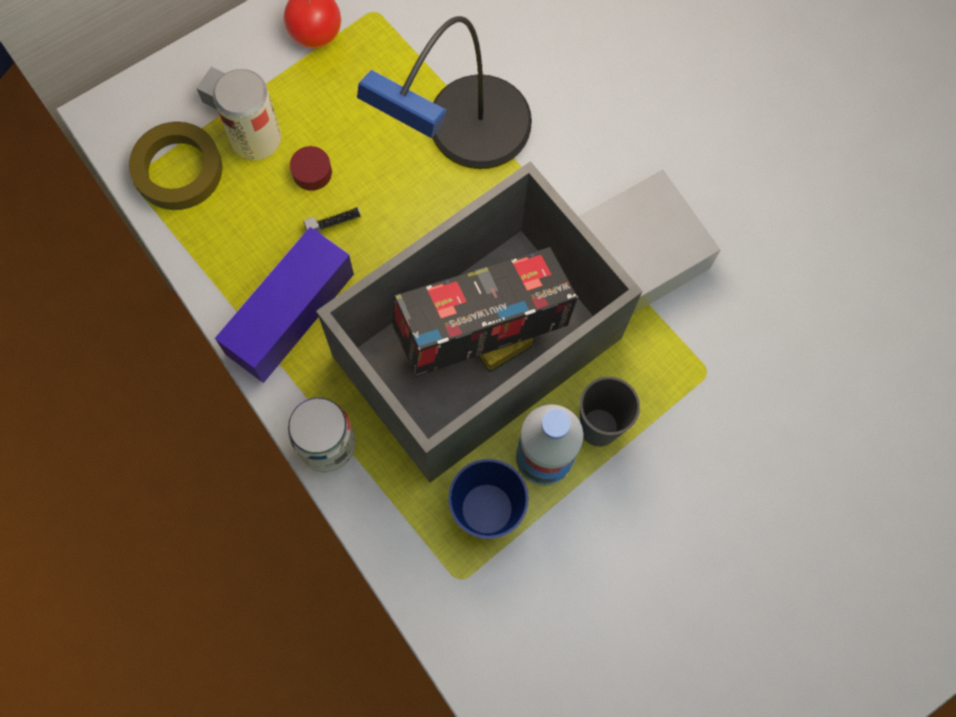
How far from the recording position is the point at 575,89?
1.540 metres

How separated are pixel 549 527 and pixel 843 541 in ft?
1.149

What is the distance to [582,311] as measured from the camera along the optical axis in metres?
1.444

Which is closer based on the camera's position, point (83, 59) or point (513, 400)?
point (513, 400)

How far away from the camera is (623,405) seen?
53.35 inches

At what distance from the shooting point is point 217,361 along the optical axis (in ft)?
7.562

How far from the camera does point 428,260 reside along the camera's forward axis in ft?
4.384

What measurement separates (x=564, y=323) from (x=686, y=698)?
0.452m

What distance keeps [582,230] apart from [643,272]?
137 mm

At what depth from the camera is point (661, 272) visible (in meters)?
1.396

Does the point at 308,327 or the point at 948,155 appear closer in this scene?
the point at 308,327

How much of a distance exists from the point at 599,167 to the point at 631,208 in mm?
113

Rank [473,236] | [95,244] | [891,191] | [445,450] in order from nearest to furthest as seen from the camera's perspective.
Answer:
[445,450] → [473,236] → [891,191] → [95,244]

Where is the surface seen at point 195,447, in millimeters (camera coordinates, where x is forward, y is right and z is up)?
(2253, -553, -175)

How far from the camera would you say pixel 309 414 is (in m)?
1.303

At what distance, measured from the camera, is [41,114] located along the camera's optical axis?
245.9 centimetres

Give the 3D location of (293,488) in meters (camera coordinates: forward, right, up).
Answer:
(2.232, -0.358, -0.253)
